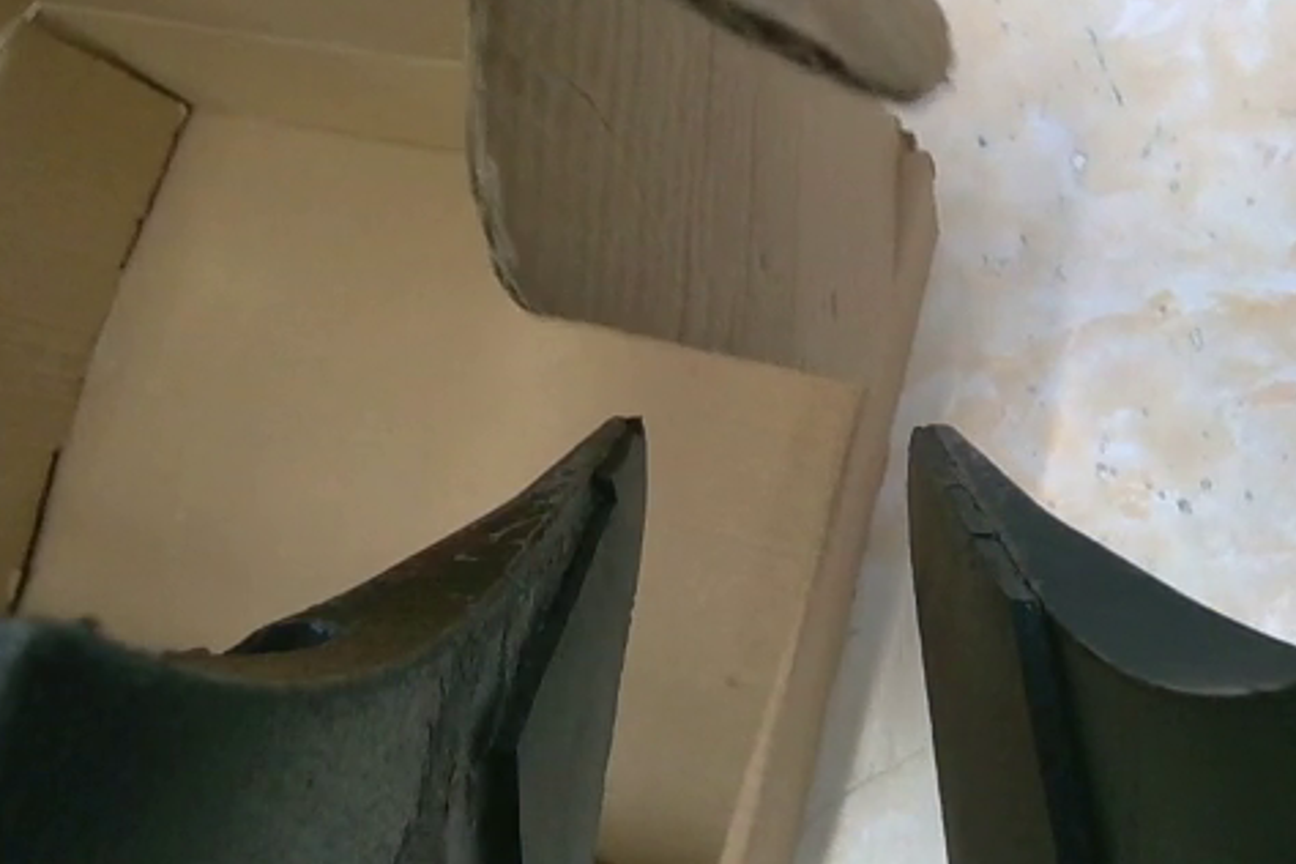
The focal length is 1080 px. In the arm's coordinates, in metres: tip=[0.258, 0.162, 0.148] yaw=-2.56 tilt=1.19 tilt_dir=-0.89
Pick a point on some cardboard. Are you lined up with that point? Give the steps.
Cardboard: pixel (231, 365)
Going straight down, the gripper lands at: (892, 555)
Gap right in the image ≈ -0.202 m
Gap up in the image ≈ 0.060 m
Image right, in the arm's axes = (cos(yaw), sin(yaw)) = (cos(-2.56), sin(-2.56)) = (-0.836, -0.549)
Image up, in the arm's axes = (-sin(yaw), cos(yaw)) = (0.549, -0.836)
Move = gap right × image right + gap up × image up = -0.202 × (-0.836, -0.549) + 0.060 × (0.549, -0.836) = (0.202, 0.061) m
Goal = tip + move = (0.258, 0.162) + (0.202, 0.061) = (0.460, 0.223) m
Distance to move = √(0.202² + 0.061²) = 0.211 m
Lined up (within 0.02 m)? 0.211 ≥ 0.02, so no
